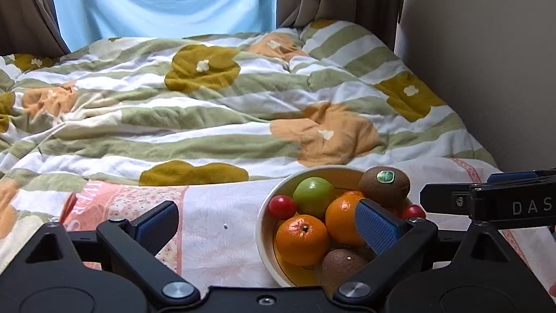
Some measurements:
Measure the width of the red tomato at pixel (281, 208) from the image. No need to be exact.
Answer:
3 centimeters or so.
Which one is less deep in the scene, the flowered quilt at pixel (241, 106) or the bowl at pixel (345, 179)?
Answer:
The bowl, I think.
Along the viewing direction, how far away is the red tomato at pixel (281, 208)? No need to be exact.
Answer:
The red tomato at pixel (281, 208) sits about 33 centimeters away.
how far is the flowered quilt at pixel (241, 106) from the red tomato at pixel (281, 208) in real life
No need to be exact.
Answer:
approx 55 centimeters
